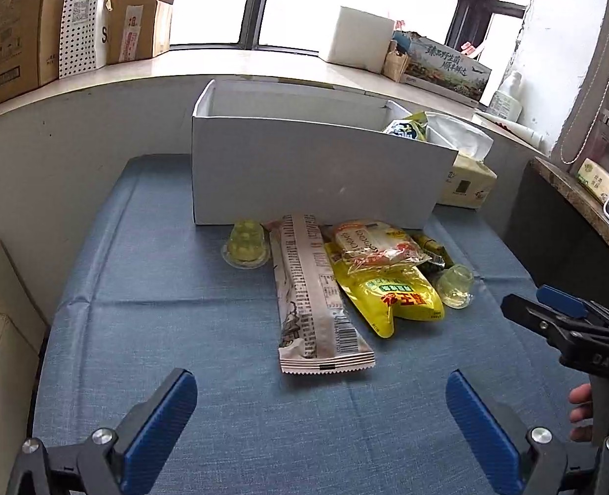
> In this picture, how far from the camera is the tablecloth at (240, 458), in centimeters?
15.3 cm.
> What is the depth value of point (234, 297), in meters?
0.251 m.
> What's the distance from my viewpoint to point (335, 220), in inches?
13.7 in.
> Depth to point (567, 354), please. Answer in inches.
4.4 in.
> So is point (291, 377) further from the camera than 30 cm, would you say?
No.
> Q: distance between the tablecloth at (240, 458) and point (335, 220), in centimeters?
26.4 cm.
